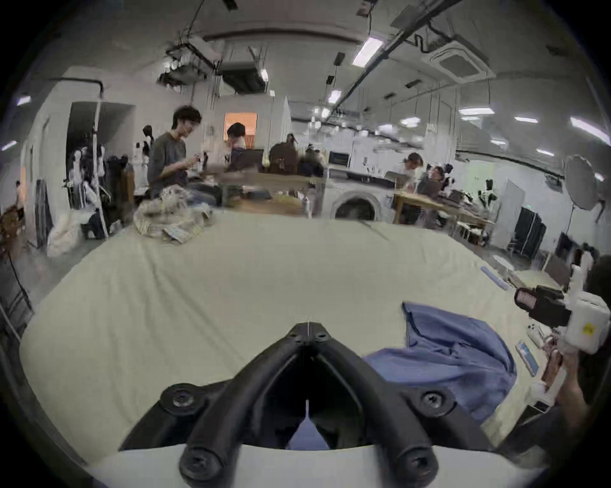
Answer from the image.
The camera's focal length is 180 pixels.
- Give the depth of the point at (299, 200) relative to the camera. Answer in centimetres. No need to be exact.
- Approx. 188 centimetres.
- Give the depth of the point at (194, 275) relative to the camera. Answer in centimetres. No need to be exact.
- Approx. 42 centimetres.
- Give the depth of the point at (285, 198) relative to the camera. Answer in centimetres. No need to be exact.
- Approx. 194 centimetres.
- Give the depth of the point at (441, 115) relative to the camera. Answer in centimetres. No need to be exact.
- Approx. 409 centimetres.
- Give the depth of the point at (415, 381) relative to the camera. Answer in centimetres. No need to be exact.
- Approx. 22 centimetres.
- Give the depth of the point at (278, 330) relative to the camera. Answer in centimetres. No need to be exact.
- Approx. 32 centimetres.
